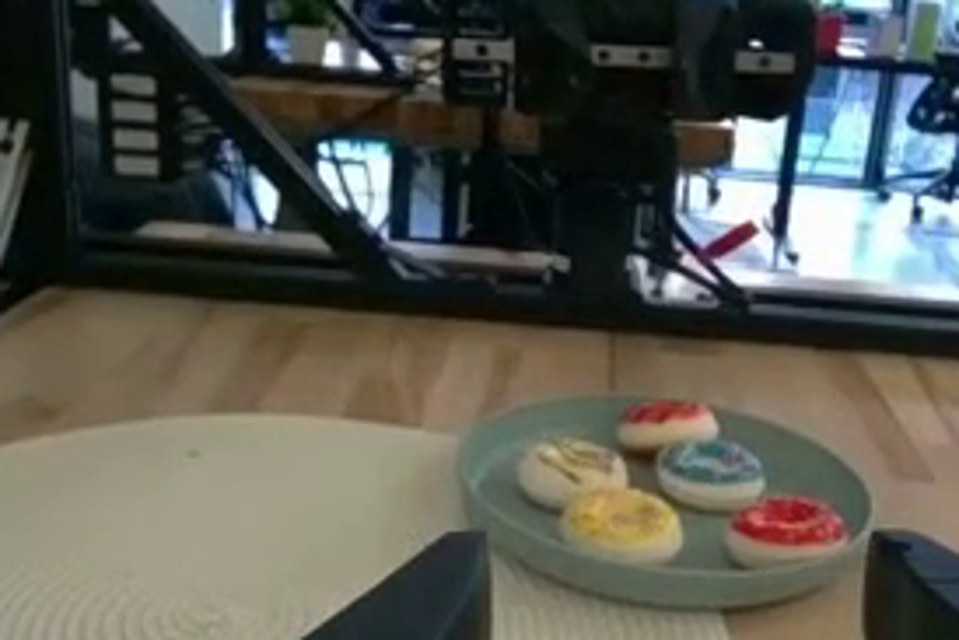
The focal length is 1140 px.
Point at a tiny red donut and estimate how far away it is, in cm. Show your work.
Pixel: (789, 522)
Opposite edges: (733, 521), (841, 521)
Apparent span = 841 - 733 = 108 px
Physical span ≈ 4.6 cm
Depth = focal length * physical span / apparent span = 1140 * 4.6 / 108 = 48.6 cm
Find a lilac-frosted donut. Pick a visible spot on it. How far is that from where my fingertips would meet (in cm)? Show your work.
Where the fingertips would meet: at (703, 598), depth ≈ 10.9 cm
Lilac-frosted donut: at (712, 470), depth ≈ 51.6 cm
Forward = object depth - fingertip depth = 51.6 - 10.9 = 40.7 cm
Right of the fingertips ≈ 4.3 cm
Down from the fingertips ≈ 1.1 cm
Straight-line distance = sqrt(forward^2 + right^2 + down^2) = sqrt(40.7^2 + 4.3^2 + 1.1^2) = 40.9 cm
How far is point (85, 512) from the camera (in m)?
0.475
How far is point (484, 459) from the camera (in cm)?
52.8
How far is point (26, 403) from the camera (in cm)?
57.6
